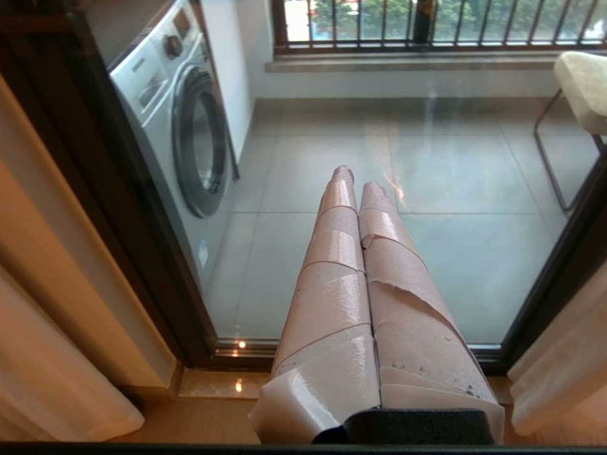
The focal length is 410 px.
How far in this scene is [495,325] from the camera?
100.9cm

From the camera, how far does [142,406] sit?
1.105 m

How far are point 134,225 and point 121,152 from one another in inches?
6.02

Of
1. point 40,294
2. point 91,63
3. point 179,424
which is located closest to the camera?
point 91,63

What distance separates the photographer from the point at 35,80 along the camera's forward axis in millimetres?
526

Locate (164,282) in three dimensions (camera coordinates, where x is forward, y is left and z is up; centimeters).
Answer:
(87.2, 29.1, -11.7)

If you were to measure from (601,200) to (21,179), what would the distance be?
885 millimetres

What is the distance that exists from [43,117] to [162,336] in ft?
2.098

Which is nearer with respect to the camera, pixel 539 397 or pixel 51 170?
pixel 51 170

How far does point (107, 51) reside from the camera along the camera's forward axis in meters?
0.543

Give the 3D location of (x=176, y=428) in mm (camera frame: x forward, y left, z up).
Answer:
(1061, 329, -519)

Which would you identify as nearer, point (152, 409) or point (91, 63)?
point (91, 63)

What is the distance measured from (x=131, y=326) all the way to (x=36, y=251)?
0.963 feet

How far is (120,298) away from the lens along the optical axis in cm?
83.9

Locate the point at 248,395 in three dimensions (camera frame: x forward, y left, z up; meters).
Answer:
(1.111, 0.150, -0.456)

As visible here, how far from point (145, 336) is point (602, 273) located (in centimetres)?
97.4

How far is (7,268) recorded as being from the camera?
70.0 cm

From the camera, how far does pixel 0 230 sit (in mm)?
626

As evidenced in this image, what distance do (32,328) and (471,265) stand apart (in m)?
0.823

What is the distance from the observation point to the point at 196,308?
3.258 ft

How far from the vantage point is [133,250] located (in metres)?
0.793

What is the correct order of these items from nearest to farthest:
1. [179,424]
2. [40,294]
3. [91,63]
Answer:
[91,63] < [40,294] < [179,424]
